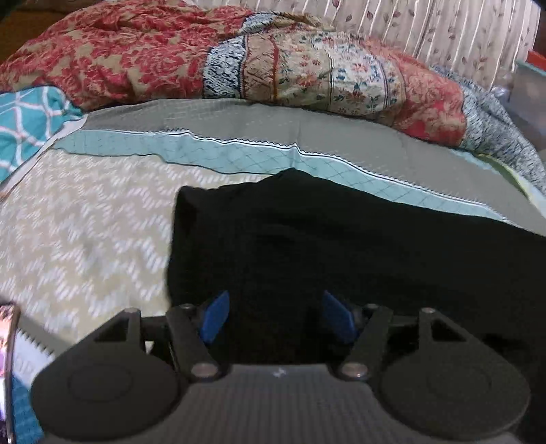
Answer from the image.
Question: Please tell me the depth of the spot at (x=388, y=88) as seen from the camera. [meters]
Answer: 0.440

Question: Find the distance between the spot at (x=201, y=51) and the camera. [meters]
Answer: 0.412

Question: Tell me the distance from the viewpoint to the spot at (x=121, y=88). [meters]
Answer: 0.403

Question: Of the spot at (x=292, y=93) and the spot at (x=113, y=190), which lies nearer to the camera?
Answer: spot at (x=113, y=190)

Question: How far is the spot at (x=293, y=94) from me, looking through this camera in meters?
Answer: 0.454

